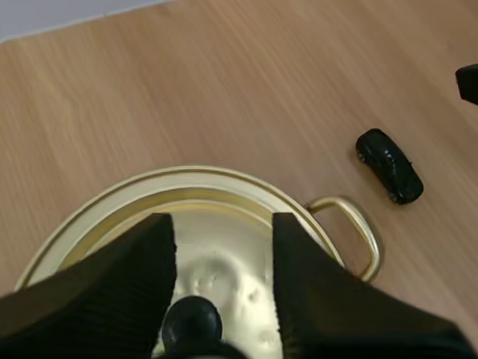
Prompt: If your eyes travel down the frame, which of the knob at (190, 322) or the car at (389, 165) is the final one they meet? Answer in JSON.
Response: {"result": "the knob"}

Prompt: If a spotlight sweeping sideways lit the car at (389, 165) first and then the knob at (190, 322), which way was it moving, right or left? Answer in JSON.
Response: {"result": "left"}

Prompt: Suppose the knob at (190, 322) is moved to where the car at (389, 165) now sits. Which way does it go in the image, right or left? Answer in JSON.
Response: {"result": "right"}

